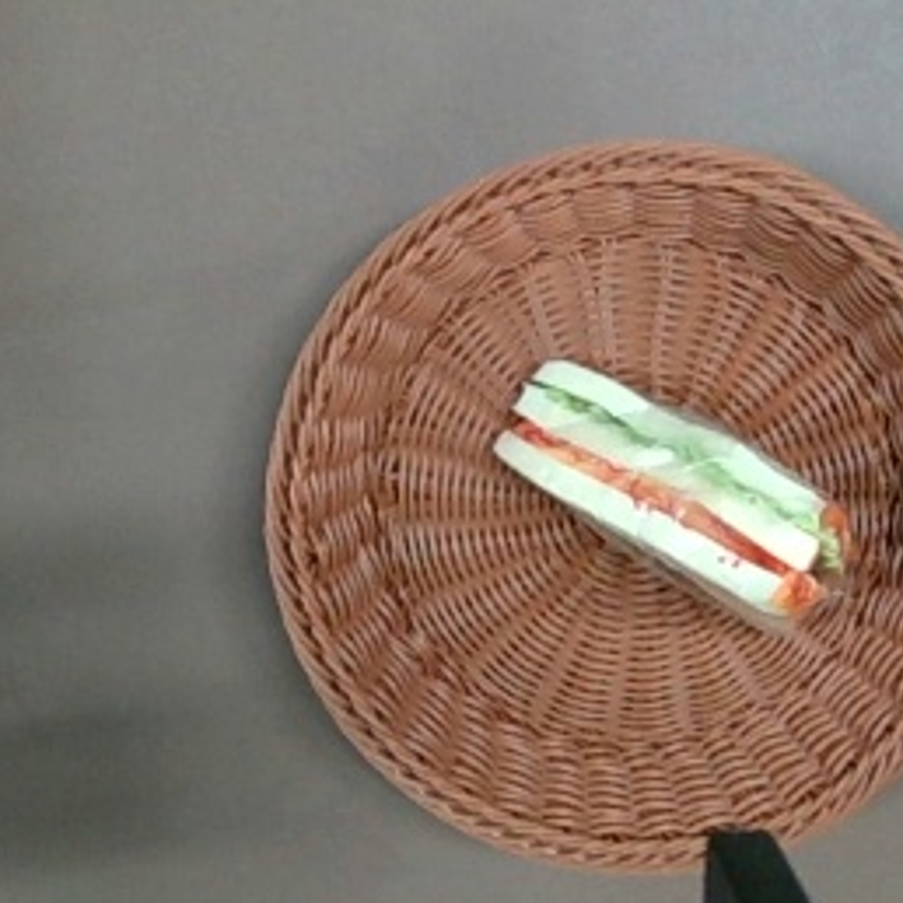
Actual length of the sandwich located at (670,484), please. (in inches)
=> 5.7 inches
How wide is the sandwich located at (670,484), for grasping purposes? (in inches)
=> 2.0 inches
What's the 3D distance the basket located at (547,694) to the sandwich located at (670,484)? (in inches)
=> 5.4 inches
